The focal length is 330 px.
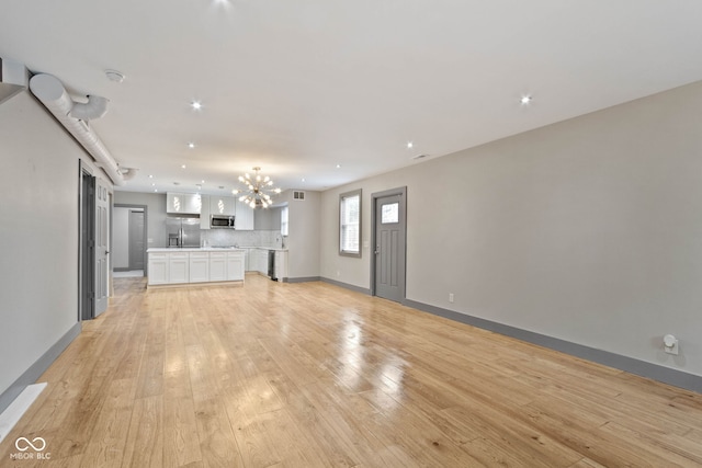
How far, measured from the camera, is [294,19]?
6.82 feet

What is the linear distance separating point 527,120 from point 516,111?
1.17ft

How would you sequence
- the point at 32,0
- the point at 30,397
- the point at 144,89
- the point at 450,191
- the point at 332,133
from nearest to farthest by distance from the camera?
the point at 32,0
the point at 30,397
the point at 144,89
the point at 332,133
the point at 450,191

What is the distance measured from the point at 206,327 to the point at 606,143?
17.6 feet

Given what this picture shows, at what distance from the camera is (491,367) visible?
328cm

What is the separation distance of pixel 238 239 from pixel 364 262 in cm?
573

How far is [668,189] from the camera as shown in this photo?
9.93 feet

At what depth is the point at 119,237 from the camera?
34.2 feet

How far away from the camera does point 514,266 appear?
4.33 metres

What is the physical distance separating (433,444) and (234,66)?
3105 millimetres

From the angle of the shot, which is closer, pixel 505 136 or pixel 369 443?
pixel 369 443

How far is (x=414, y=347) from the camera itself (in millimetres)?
3836

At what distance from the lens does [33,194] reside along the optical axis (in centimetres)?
293

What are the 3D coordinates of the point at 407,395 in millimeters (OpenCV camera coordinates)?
(460, 1314, 2666)

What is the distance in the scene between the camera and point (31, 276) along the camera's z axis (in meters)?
2.89

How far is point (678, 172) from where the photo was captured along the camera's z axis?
297cm

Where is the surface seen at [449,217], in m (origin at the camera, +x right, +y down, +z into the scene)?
(1.61, -0.27, 5.36)

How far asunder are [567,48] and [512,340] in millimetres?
3317

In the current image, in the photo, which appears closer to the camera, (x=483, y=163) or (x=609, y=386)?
(x=609, y=386)

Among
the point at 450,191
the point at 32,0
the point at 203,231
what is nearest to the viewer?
the point at 32,0

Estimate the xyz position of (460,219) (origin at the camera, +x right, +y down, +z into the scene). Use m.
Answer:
(1.72, -0.23, 5.17)

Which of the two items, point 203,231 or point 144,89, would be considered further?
point 203,231

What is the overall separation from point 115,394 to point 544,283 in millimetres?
4513
